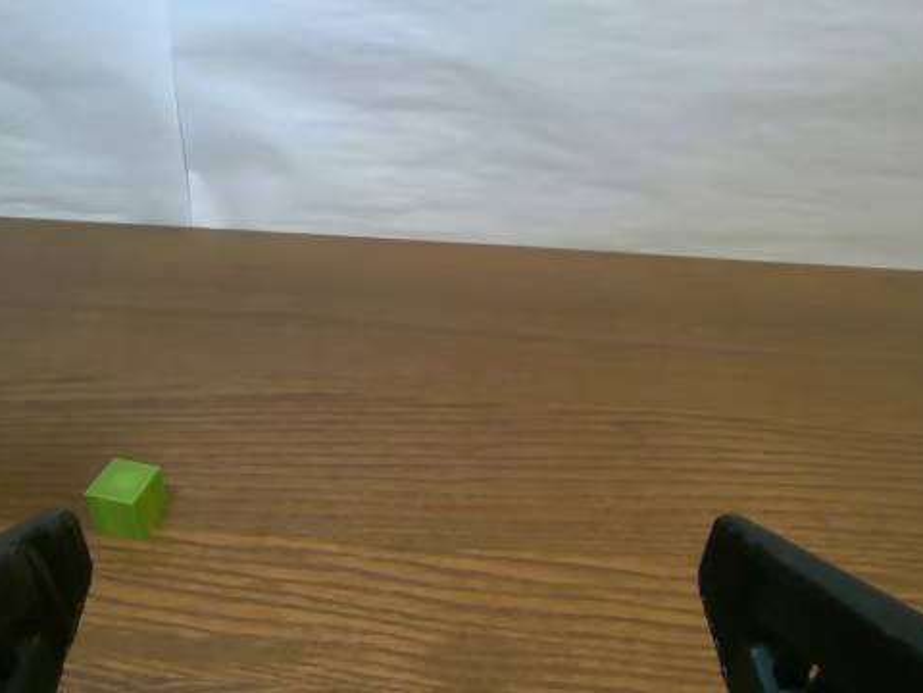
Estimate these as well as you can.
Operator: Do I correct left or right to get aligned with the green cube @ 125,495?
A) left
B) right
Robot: A
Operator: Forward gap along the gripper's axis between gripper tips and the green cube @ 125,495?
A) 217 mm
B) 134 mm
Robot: B
